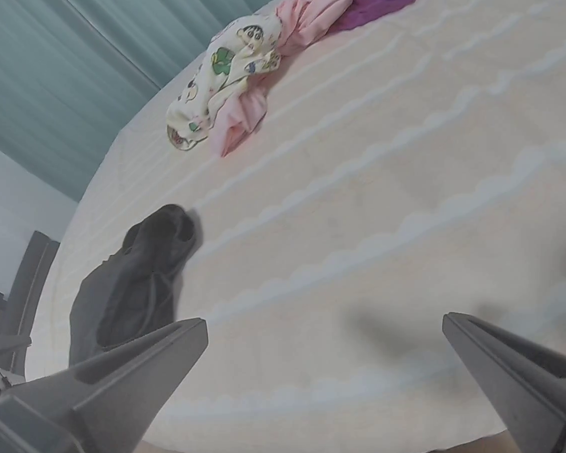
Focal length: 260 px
Input: Checking: how far is the spot at (x=194, y=246) from my camera right now, in centimetres? Use a full sentence.
Output: The estimated depth of the spot at (x=194, y=246) from the camera is 29.6 centimeters.
Input: Please compare the spot at (x=318, y=116) and the spot at (x=206, y=137) and say which is nearer to the camera. Use a full sentence.
Output: Looking at the spot at (x=318, y=116) and the spot at (x=206, y=137), what sits nearer the lens is the spot at (x=318, y=116).
Input: How far from the camera would you say the spot at (x=252, y=422) is, in centimetres? Use a full sentence.
Output: The distance from the camera to the spot at (x=252, y=422) is 16.1 centimeters.
Input: Depth reading at the spot at (x=307, y=116), in centimetres? Use a full sentence.
Output: The z-distance from the camera to the spot at (x=307, y=116) is 27.9 centimeters.
Input: Given the spot at (x=120, y=47) and the spot at (x=273, y=95), return the one closer to the camera. Use a full sentence.
Output: Comparing how far the spot at (x=120, y=47) and the spot at (x=273, y=95) are from the camera, the nearer is the spot at (x=273, y=95).
